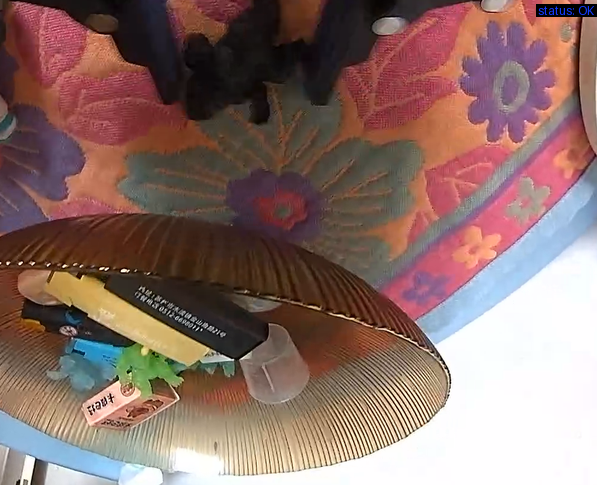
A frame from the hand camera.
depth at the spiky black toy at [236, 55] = 98 millimeters
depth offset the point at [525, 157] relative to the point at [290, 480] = -182 millimeters
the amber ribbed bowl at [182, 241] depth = 90 millimeters
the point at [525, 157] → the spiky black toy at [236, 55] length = 140 millimeters
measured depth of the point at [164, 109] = 119 millimeters
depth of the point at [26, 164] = 125 millimeters
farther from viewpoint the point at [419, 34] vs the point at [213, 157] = The point at [213, 157]
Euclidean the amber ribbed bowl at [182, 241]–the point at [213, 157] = 56 millimeters
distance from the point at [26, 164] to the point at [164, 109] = 71 millimeters
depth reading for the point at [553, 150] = 149 millimeters
